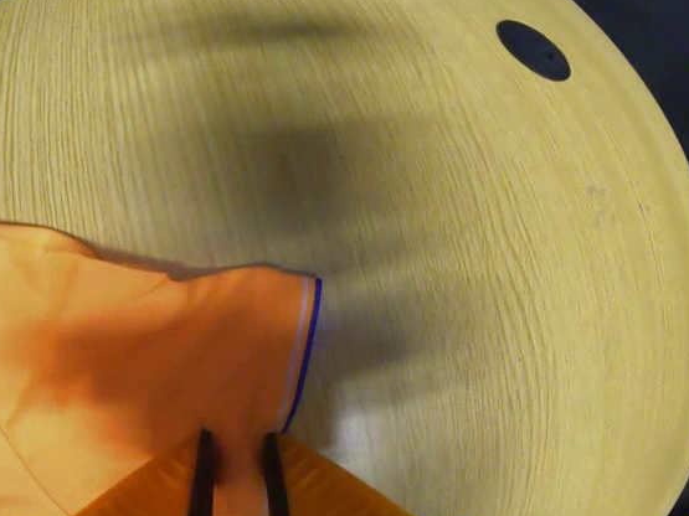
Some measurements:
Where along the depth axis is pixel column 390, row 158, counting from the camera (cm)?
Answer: 16.3 cm
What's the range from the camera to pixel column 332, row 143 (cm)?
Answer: 15.9 cm
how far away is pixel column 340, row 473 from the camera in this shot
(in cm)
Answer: 10.8 cm
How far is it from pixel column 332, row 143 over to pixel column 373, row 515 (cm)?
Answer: 14.8 cm
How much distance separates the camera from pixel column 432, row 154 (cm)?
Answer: 16.8 cm
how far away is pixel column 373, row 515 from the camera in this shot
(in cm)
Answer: 8.5 cm
